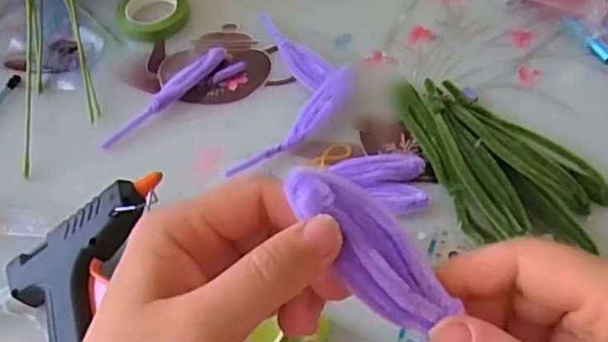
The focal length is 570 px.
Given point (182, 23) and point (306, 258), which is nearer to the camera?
point (306, 258)

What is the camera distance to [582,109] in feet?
1.401

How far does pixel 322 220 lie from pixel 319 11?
1.220ft

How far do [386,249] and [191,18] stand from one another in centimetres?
40.4

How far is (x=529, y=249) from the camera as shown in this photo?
188 millimetres

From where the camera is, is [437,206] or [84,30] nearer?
[437,206]

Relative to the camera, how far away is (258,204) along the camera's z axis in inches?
8.12

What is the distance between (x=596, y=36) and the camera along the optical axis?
462mm

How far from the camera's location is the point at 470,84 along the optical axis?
1.501 feet

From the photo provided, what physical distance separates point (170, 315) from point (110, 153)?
0.296 meters

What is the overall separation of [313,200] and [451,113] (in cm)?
24.9

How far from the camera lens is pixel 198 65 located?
1.583 ft

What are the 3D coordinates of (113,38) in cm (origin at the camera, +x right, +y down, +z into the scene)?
(-17.8, -12.3, 53.1)

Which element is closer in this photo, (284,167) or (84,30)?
(284,167)

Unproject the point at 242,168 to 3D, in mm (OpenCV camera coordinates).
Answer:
(-45, -1, 416)

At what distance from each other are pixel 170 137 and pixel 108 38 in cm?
14.9

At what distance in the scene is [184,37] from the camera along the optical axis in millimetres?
525

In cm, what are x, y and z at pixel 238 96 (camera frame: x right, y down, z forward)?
(-5.5, -6.3, 47.6)

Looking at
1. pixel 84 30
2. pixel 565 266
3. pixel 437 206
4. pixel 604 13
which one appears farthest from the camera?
pixel 84 30

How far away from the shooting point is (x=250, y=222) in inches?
8.10

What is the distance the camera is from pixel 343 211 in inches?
7.67

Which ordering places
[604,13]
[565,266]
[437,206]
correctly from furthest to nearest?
1. [604,13]
2. [437,206]
3. [565,266]

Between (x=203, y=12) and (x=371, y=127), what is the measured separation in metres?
0.210
